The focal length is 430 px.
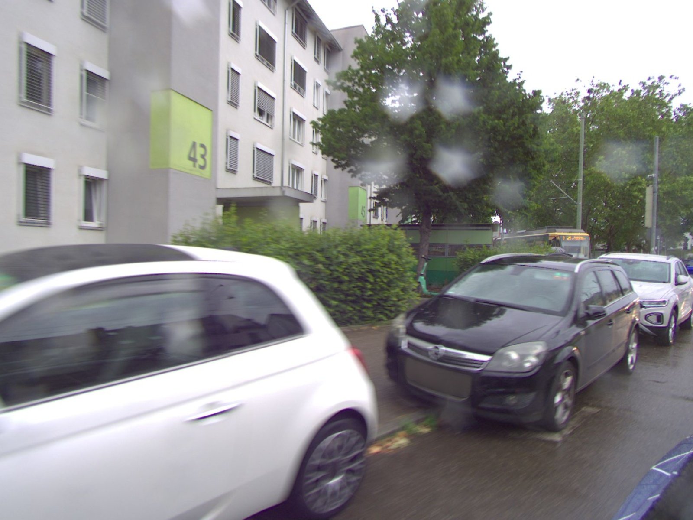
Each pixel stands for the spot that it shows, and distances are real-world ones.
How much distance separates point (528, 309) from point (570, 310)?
1.39 ft

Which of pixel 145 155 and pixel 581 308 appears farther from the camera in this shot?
pixel 145 155

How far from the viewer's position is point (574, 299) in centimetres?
449

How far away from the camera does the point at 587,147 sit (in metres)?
37.5

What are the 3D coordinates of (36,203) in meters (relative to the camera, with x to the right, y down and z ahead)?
(-7.46, -1.32, 9.90)

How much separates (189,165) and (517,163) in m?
9.55

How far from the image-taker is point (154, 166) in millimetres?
11120

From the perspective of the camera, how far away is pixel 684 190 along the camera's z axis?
33.2m

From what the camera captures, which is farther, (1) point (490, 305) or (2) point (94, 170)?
(2) point (94, 170)

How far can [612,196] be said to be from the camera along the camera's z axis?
34004 mm

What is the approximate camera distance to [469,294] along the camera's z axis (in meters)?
5.06

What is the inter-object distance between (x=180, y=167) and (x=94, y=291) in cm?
1064

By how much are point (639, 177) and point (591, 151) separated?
5.82m

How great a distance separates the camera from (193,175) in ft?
39.0

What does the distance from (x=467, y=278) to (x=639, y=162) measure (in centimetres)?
3813

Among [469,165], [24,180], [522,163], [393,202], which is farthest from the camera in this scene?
[393,202]

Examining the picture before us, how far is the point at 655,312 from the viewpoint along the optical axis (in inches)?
302

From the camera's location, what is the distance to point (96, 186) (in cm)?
1157

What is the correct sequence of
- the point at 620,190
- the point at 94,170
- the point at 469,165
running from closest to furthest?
the point at 94,170 → the point at 469,165 → the point at 620,190

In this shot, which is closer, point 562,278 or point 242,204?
point 562,278

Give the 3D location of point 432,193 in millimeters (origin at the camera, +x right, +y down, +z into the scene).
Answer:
(2508, -1900, 12843)

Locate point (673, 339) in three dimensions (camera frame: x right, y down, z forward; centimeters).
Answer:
(577, 134, 799)

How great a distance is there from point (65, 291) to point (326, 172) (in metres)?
26.7
